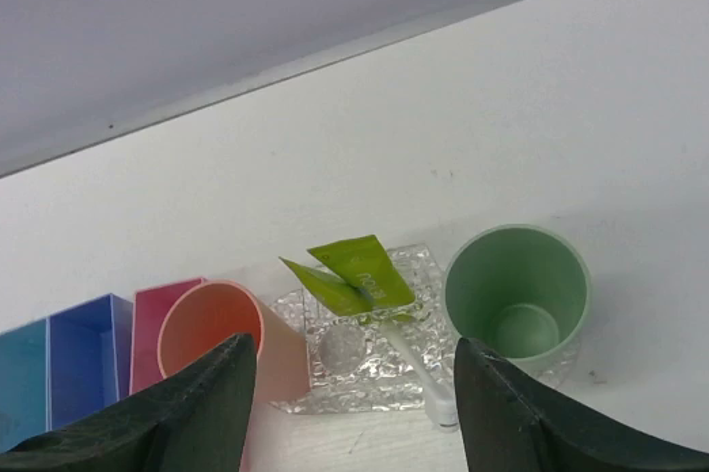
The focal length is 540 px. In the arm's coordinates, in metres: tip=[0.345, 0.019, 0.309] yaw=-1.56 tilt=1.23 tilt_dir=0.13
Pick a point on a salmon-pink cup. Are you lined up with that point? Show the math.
Salmon-pink cup: pixel (219, 309)
Going straight down, the gripper lands at: (480, 428)
Offset right in the image ≈ -0.184 m
Offset up in the image ≈ 0.086 m
Image right, in the arm's axes = (cos(yaw), sin(yaw)) = (cos(-1.56), sin(-1.56)) = (0.011, -1.000)
Image up, in the arm's axes = (-sin(yaw), cos(yaw)) = (1.000, 0.011)
Move = offset right · image right + offset up · image up = -0.184 · (0.011, -1.000) + 0.086 · (1.000, 0.011) = (0.084, 0.185) m
Target = tip + move = (0.345, 0.019) + (0.084, 0.185) = (0.429, 0.204) m
Distance to move = √(0.084² + 0.185²) = 0.203 m
Lined up (within 0.02 m)? 0.203 ≥ 0.02, so no
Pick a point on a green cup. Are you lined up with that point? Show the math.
Green cup: pixel (518, 286)
Going straight down, the gripper lands at: (480, 428)
Offset right in the image ≈ 0.040 m
Offset up in the image ≈ 0.102 m
Image right, in the arm's axes = (cos(yaw), sin(yaw)) = (cos(-1.56), sin(-1.56)) = (0.011, -1.000)
Image up, in the arm's axes = (-sin(yaw), cos(yaw)) = (1.000, 0.011)
Move = offset right · image right + offset up · image up = 0.040 · (0.011, -1.000) + 0.102 · (1.000, 0.011) = (0.102, -0.039) m
Target = tip + move = (0.345, 0.019) + (0.102, -0.039) = (0.447, -0.020) m
Distance to move = √(0.102² + (-0.039)²) = 0.109 m
Lined up (within 0.02 m)? 0.109 ≥ 0.02, so no
